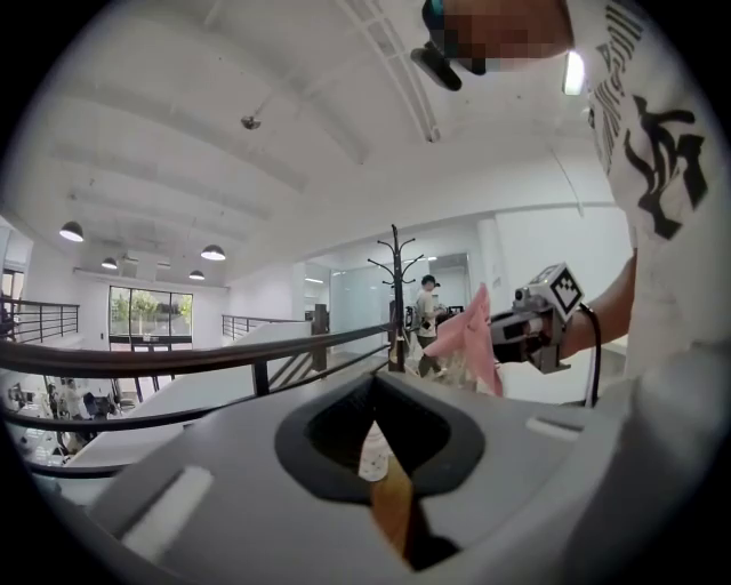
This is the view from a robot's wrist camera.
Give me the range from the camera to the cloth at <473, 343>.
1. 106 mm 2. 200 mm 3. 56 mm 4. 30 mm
2.
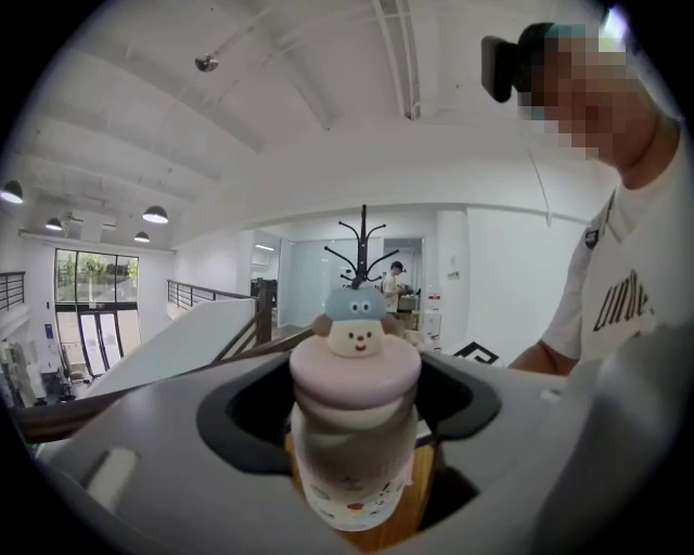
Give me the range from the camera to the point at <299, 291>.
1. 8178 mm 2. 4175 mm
2.
